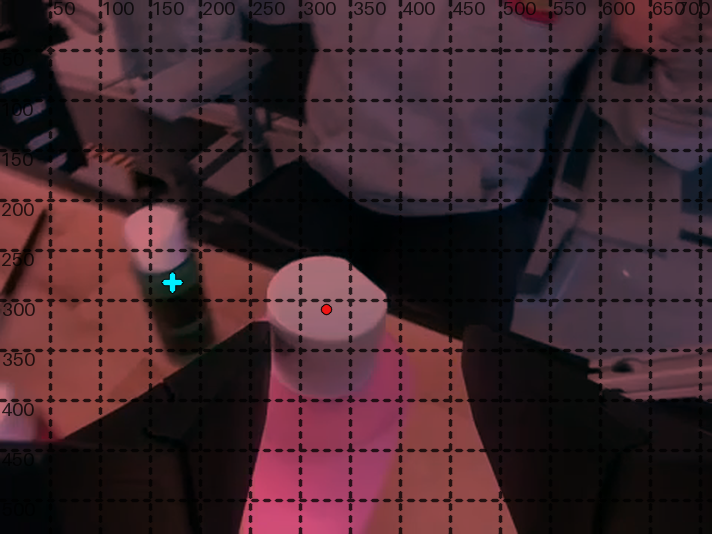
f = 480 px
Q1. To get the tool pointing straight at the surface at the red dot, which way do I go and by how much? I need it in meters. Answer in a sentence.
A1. In the wrist camera view, aligning the jaws with the surface at the red dot takes a move of 0.011 meters left and 0.009 meters up.

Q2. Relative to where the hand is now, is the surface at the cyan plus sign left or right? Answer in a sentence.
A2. For alignment with the surface at the cyan plus sign, the direction of travel is left.

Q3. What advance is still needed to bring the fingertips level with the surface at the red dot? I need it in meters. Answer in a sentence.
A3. In the gripper's forward direction, the gap from the tips to the surface at the red dot measures 0.006 meters.

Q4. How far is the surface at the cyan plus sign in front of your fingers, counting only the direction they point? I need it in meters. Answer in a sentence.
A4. In the gripper's forward direction, the gap from the tips to the surface at the cyan plus sign measures 0.129 meters.

